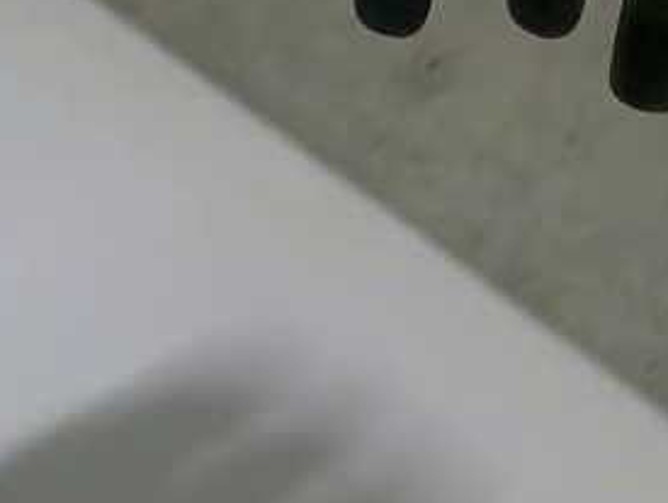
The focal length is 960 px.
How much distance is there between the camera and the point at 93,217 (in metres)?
0.38

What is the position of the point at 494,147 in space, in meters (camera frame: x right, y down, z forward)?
(0.084, -0.054, 0.509)

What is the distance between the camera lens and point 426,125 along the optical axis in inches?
20.42

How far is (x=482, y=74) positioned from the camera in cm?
50.6

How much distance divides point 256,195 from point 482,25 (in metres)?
0.15

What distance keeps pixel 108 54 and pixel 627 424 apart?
321 mm

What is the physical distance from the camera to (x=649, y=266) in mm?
495

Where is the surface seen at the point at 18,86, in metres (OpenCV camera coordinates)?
(-0.133, -0.069, 0.417)

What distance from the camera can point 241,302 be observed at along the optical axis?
38.4 centimetres

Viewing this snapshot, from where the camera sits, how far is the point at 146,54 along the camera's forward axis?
52.7cm

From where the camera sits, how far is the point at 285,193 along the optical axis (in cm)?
48.1

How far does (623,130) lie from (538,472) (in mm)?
190

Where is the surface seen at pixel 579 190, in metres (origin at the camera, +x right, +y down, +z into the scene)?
(0.127, -0.031, 0.499)

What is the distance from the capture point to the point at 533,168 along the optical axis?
505mm

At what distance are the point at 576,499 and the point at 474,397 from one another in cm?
6.3

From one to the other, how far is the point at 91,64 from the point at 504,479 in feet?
0.91

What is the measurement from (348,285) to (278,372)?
0.09m

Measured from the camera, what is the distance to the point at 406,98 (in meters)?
0.52
